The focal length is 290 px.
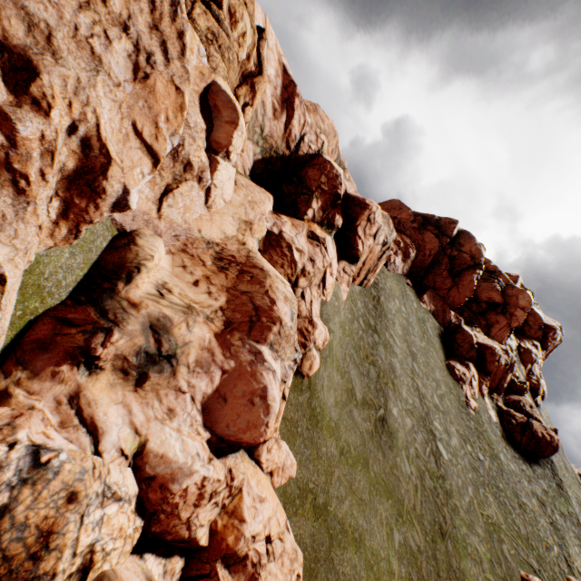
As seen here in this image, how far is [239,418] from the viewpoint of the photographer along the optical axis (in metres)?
8.11

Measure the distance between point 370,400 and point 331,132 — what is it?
2017 cm

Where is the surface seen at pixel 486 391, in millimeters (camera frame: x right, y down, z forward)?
(25359, 13121, 37656)

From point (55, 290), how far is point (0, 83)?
389cm

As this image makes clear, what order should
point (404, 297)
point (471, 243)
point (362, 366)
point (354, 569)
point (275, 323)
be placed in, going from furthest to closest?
point (471, 243), point (404, 297), point (362, 366), point (354, 569), point (275, 323)

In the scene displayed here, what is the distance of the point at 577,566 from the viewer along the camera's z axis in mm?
27266

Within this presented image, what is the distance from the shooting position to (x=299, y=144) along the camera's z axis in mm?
19797

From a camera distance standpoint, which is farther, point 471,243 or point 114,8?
point 471,243

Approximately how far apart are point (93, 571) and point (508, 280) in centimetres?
6381

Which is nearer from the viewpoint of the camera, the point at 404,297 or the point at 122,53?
the point at 122,53

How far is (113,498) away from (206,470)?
77.9 inches

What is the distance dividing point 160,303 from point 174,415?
292 centimetres

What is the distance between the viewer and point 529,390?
172 feet

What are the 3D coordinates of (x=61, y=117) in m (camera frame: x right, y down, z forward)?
(-4.03, -3.04, 5.11)

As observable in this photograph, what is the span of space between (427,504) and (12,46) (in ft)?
88.3

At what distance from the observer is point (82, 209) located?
19.8 ft

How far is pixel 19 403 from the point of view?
5539 millimetres

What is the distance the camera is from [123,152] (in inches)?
242

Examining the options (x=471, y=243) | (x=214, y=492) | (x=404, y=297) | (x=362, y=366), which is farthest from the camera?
(x=471, y=243)

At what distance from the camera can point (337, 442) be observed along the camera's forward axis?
15.3 m

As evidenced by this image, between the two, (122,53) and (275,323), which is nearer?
(122,53)

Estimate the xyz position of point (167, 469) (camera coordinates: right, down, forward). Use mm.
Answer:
(-2810, 4096, 6637)

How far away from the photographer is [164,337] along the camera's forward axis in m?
7.71
